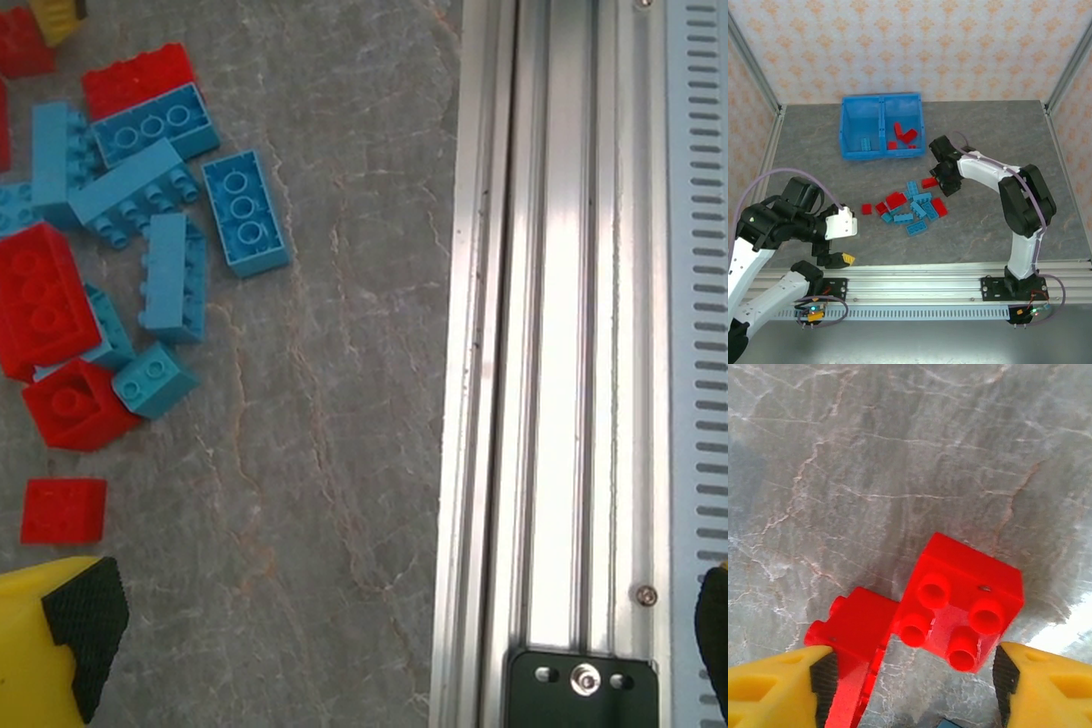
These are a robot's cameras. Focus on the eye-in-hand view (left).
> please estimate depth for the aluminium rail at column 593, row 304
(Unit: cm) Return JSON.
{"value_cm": 33.2}
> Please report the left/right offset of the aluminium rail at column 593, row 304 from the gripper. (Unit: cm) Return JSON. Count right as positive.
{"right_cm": 10.1}
